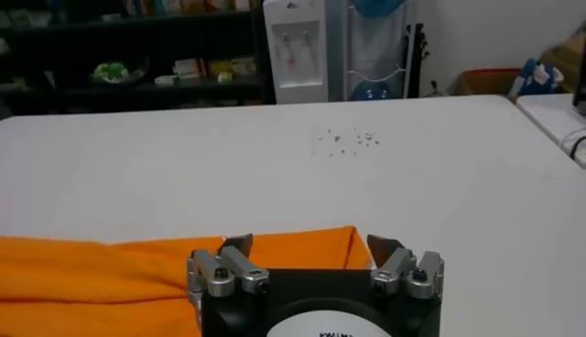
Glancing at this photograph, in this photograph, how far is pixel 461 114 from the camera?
1.830 ft

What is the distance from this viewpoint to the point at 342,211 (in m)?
0.394

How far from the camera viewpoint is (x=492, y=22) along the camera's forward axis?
5.494 ft

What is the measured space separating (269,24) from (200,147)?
1.116 meters

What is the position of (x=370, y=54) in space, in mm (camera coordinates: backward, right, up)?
(-1839, 450, 713)

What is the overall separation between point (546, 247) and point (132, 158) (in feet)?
2.049

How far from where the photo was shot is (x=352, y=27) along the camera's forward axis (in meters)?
1.768

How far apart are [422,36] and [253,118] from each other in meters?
1.468

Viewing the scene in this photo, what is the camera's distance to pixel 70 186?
19.95 inches

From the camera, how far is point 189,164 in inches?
20.45

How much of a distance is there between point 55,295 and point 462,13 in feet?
6.734

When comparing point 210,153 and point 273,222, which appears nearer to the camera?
point 273,222

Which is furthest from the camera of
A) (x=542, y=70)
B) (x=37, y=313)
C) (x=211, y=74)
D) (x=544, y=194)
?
(x=211, y=74)

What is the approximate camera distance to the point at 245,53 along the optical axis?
1886 millimetres

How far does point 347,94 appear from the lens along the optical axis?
71.32 inches

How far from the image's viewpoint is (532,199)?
1.232 ft

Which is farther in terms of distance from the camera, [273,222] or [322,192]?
[322,192]

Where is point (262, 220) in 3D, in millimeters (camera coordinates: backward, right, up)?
(-397, -45, -63)

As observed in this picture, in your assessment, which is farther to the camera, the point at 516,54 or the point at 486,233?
the point at 516,54

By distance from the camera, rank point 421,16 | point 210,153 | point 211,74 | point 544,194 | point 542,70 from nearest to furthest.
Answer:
point 544,194
point 210,153
point 542,70
point 421,16
point 211,74

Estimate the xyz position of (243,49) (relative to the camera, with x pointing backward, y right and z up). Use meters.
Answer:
(-1.880, -0.332, 0.757)

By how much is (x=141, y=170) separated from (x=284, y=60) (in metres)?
1.216

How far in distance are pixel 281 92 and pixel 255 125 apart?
3.629ft
